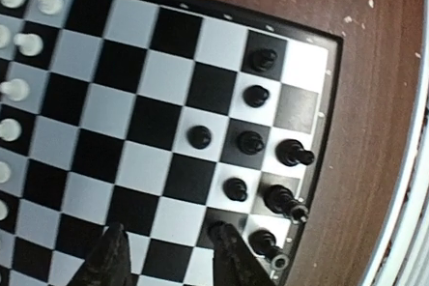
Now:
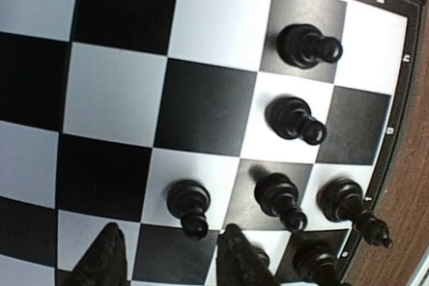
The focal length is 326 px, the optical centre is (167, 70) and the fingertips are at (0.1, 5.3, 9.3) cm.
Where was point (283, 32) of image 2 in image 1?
[252, 53]
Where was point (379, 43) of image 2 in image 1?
[309, 63]
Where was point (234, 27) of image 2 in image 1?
[227, 49]
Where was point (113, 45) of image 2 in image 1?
[168, 52]
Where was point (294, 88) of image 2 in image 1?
[257, 82]
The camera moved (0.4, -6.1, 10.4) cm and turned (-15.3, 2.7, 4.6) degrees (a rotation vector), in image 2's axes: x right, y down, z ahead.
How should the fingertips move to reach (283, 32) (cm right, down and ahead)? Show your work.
Match in image 1: (252, 53)
Lens distortion: small
Corrected for the turn = (252, 53) rotated by (15.3, -2.7, -4.6) degrees = (235, -44)
Shift in y = -44 - 32 = -76 px
Pixels from centre = -44 - 70 = -114 px
Depth = (focal length × move down - pixels from centre × move ahead) / shift = (326 × (-6.1) - (-114) × 10.4) / (-76) = (-1988.6 - (-1185.6)) / (-76) = -803 / (-76) = 10.6 cm
Right of the camera ≈ 3.9 cm
Down from the camera ≈ -1.3 cm
Offset = (right, down, depth) - fingertips = (3.9, -1.3, 10.6) - (0.1, 5.3, 9.3) = (3.8, -6.6, 1.3) cm
Between the fingers? no
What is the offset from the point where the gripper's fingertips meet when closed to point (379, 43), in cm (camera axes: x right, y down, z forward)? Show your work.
Match in image 1: (309, 63)
Lens distortion: too large to triangulate
Depth ≈ 11.0 cm
Right of the camera ≈ 8.3 cm
Down from the camera ≈ -1.0 cm
Offset = (right, down, depth) - fingertips = (8.3, -1.0, 11.0) - (0.1, 5.3, 9.3) = (8.2, -6.3, 1.7) cm
Between the fingers? no
